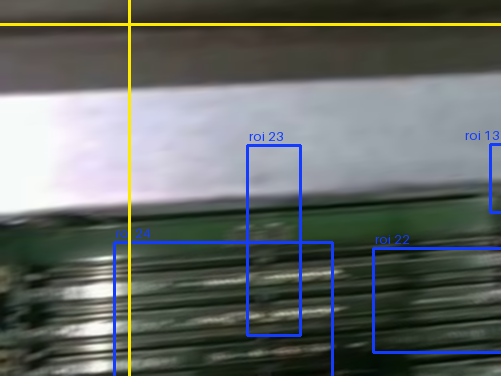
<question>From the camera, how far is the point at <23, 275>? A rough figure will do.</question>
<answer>Approx. 18cm</answer>
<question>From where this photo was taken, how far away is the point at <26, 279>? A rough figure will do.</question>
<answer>Approx. 18cm</answer>
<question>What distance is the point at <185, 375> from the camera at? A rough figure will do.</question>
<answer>Approx. 18cm</answer>
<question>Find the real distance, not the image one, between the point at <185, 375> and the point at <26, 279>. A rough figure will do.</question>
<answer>Approx. 5cm</answer>
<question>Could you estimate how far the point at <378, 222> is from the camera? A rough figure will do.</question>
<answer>Approx. 18cm</answer>
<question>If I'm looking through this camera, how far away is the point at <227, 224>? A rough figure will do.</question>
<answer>Approx. 18cm</answer>
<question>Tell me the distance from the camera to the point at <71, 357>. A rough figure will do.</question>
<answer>Approx. 18cm</answer>
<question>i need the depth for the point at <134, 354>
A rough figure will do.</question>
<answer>Approx. 18cm</answer>
